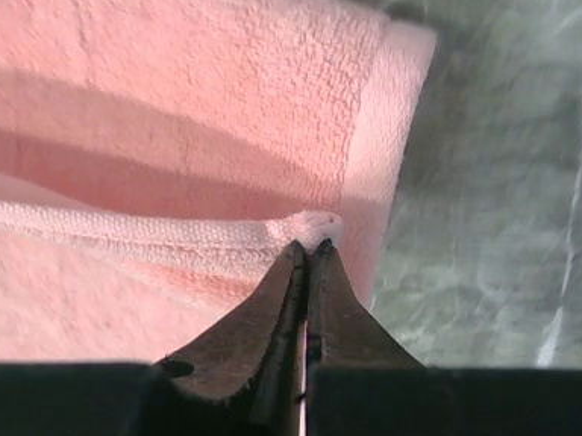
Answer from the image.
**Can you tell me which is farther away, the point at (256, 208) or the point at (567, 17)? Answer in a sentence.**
Comparing the point at (256, 208) with the point at (567, 17), the object at greater depth is the point at (256, 208).

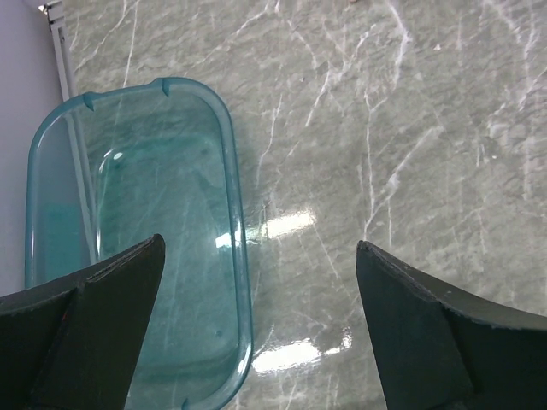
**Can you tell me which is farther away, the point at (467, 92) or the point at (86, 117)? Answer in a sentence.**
Comparing the point at (467, 92) with the point at (86, 117), the object at greater depth is the point at (86, 117).

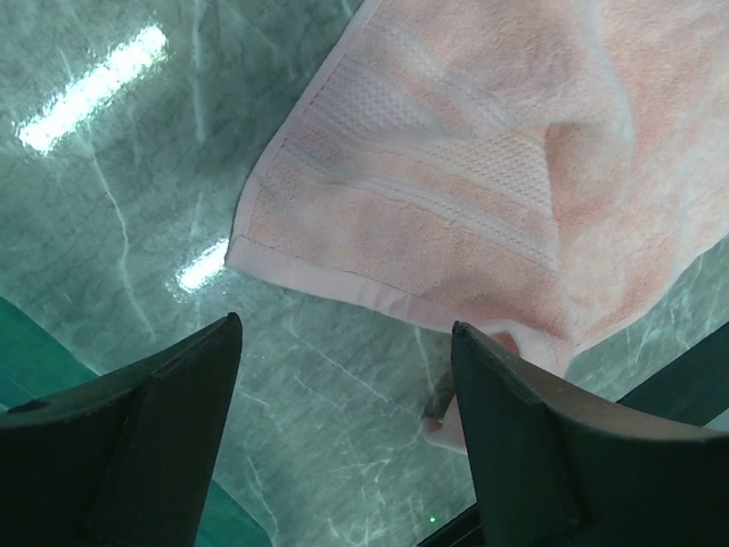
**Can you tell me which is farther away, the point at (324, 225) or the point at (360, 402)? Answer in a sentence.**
Comparing the point at (324, 225) with the point at (360, 402), the object at greater depth is the point at (360, 402).

